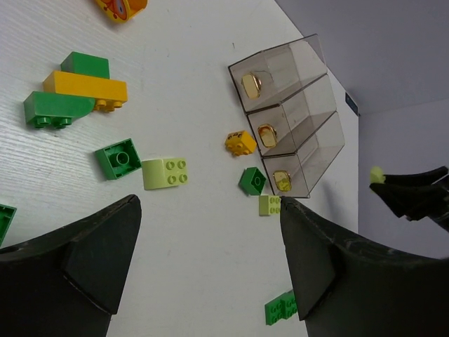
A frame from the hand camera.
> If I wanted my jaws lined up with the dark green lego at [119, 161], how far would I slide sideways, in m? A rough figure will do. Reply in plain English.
The sideways correction needed to align the end effector with the dark green lego at [119, 161] is 0.10 metres left.
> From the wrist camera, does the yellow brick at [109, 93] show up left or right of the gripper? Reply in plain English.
The lateral correction needed for the yellow brick at [109, 93] is to the left.
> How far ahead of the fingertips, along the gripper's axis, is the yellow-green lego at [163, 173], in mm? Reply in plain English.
Depth-wise, along the approach, the yellow-green lego at [163, 173] lies in front of the fingers by 108 millimetres.
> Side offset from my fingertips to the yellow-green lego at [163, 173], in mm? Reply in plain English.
Taken left-right from the claw, the yellow-green lego at [163, 173] is located 57 millimetres left.
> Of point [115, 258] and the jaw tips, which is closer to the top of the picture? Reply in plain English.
The jaw tips are closer to the top edge than point [115, 258].
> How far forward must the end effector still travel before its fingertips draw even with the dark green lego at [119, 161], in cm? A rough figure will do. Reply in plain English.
Measured along the approach axis, the fingertips are short of the dark green lego at [119, 161] by 10 centimetres.
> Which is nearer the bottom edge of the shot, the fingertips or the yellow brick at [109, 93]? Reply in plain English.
The fingertips are closer to the bottom edge than the yellow brick at [109, 93].
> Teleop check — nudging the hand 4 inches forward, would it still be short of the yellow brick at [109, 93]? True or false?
true
